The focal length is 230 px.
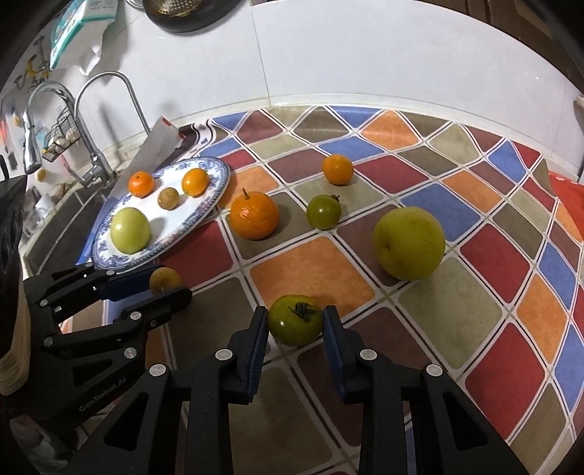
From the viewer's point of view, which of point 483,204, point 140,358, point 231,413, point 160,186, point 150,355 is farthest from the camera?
point 160,186

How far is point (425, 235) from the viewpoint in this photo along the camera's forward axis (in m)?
0.116

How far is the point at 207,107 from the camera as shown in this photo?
35.9cm

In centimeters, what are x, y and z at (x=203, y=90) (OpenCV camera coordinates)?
(-17.7, -31.1, 32.7)

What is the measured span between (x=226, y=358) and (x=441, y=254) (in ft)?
0.428

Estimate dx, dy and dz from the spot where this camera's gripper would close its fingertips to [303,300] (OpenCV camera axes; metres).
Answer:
(0.003, -0.011, -0.016)

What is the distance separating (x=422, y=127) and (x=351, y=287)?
285mm

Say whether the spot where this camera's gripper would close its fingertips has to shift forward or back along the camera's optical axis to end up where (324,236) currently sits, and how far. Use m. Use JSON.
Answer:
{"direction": "forward", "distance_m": 0.053}

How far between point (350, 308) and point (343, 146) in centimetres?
23.5

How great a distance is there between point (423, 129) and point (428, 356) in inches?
12.35

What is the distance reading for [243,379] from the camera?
0.067 m

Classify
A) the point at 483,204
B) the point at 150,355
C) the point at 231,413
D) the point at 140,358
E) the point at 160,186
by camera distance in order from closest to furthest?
1. the point at 140,358
2. the point at 231,413
3. the point at 150,355
4. the point at 483,204
5. the point at 160,186

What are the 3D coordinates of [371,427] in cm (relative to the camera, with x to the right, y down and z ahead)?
(2.1, 4.8, 4.5)

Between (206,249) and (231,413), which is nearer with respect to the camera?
(231,413)

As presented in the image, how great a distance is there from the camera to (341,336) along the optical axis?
0.088 m

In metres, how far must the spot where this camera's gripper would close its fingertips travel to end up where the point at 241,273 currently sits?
0.062

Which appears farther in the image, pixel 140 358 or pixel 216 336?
pixel 216 336

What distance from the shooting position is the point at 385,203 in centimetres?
19.9

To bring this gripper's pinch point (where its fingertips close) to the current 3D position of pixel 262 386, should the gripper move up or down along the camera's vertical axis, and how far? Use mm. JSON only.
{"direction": "down", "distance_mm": 43}

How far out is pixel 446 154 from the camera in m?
0.254

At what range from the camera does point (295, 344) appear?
111 millimetres

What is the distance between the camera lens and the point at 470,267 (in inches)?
5.57

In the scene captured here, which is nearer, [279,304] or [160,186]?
[279,304]

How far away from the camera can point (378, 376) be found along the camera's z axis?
6.3cm

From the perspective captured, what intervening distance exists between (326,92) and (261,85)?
0.113 m

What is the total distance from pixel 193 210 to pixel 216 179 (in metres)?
0.052

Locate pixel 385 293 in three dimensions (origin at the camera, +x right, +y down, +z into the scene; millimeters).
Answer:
(61, 29, 143)
